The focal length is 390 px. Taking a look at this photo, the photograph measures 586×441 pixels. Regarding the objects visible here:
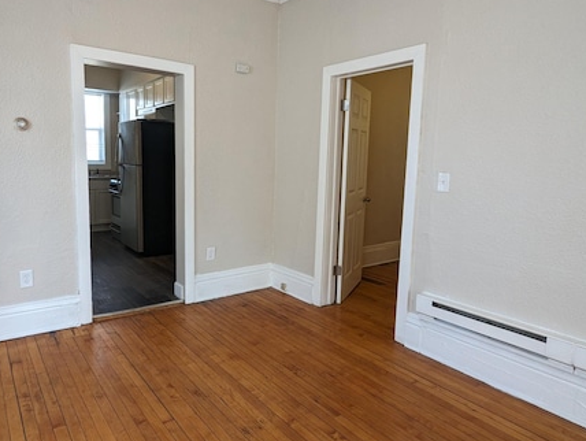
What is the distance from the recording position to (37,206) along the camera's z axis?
275cm

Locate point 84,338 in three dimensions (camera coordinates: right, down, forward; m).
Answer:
(-1.54, 0.86, 2.84)

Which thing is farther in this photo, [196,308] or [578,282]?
[196,308]

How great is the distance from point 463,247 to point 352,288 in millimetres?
1693

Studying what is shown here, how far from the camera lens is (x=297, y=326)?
328 cm

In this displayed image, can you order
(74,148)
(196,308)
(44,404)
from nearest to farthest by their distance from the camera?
(44,404) < (74,148) < (196,308)

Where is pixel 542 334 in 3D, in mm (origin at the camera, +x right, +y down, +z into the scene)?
(1360, 619, 2317)

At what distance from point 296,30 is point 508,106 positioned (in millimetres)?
2110

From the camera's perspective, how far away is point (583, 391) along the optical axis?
7.24 feet

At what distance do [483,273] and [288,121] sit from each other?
2.21m

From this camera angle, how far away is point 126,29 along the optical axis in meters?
2.96

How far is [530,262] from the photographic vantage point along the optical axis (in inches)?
93.9

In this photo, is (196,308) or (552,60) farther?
(196,308)

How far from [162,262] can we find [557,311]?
403cm

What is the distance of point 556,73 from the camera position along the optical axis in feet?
7.17

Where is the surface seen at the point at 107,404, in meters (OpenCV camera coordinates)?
(-1.02, 1.00, 2.13)

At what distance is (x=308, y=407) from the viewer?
2237mm

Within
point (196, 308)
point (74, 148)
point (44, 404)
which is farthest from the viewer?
point (196, 308)

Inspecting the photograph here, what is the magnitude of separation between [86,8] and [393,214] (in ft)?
13.7

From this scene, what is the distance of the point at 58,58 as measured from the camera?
106 inches

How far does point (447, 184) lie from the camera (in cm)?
270

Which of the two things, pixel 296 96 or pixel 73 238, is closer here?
pixel 73 238

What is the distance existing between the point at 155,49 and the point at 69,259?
1816 mm
